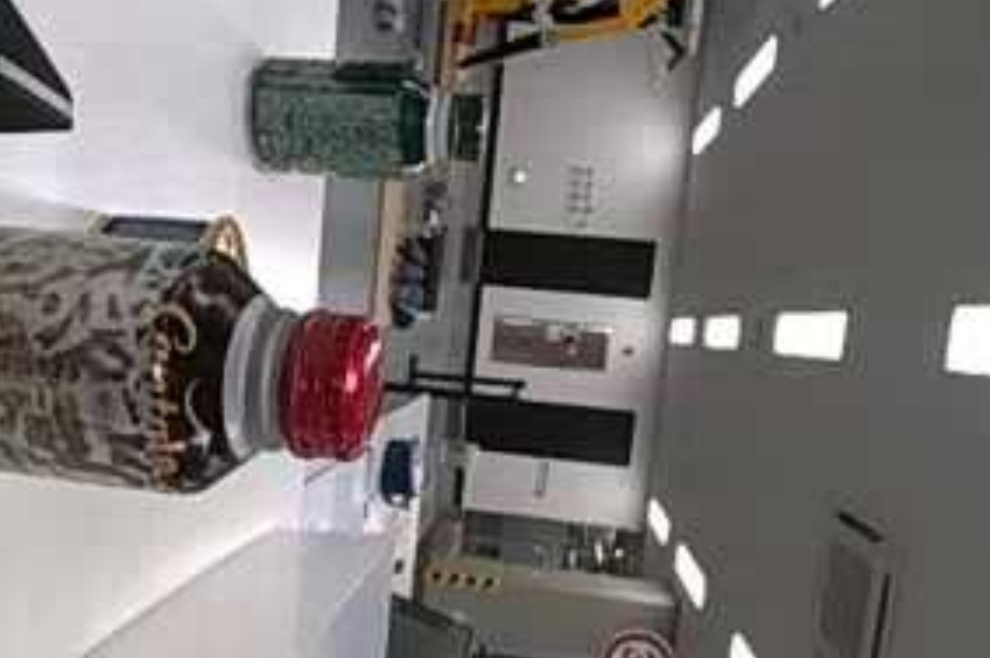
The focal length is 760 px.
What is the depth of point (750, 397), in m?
6.312
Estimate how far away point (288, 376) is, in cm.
17.4
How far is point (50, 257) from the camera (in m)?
0.182
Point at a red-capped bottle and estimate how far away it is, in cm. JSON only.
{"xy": [40, 358], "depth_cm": 16.9}
